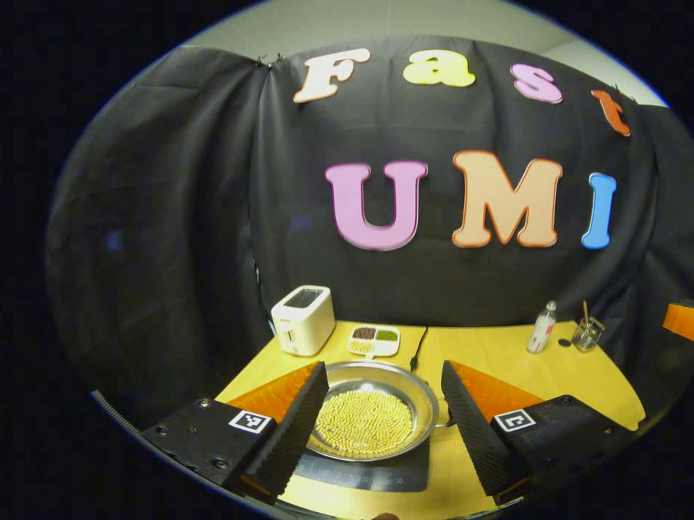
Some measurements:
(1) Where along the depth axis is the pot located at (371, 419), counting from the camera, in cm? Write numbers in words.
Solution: thirty-three centimetres
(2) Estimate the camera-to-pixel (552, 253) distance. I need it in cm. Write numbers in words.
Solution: forty-nine centimetres
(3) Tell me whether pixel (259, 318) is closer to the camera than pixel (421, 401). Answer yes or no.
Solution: no
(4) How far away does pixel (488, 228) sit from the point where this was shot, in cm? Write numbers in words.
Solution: fifty-six centimetres
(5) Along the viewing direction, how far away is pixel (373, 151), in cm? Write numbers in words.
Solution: fifty-nine centimetres
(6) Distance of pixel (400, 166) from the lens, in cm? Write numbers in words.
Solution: fifty-eight centimetres
